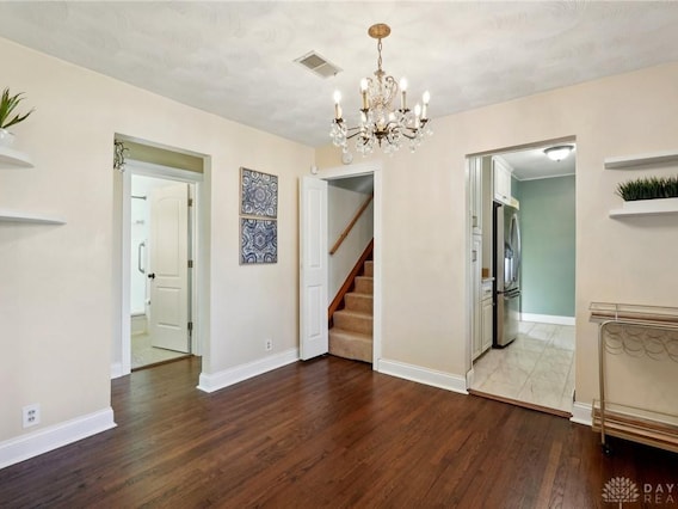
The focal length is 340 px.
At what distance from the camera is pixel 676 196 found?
2.09 metres

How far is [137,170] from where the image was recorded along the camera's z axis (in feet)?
12.3

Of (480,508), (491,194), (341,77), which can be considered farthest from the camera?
(491,194)

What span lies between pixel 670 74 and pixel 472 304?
2240 millimetres

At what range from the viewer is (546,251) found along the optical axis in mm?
6012

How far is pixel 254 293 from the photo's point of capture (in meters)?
3.67

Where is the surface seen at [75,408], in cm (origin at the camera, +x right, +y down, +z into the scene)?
(-180, 105, 244)

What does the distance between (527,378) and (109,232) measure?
12.8 ft

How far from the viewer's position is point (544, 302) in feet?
19.8

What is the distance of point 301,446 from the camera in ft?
7.50

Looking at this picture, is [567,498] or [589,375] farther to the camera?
[589,375]

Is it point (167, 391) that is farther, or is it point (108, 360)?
point (167, 391)

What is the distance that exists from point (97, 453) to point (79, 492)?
39 cm

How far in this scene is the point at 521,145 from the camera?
280 cm

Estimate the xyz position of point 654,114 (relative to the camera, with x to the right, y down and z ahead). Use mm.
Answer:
(2159, -958, 2260)

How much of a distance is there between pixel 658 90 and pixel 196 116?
356 centimetres

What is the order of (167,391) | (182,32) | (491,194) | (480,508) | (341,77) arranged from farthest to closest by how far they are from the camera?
(491,194)
(167,391)
(341,77)
(182,32)
(480,508)

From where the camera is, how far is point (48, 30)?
206cm

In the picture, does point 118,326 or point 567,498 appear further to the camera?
point 118,326

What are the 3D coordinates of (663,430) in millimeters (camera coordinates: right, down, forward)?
(2012, 1092, 2049)

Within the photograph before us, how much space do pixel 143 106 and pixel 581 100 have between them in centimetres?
338

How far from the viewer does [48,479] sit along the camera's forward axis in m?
2.01

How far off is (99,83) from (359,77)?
73.5 inches
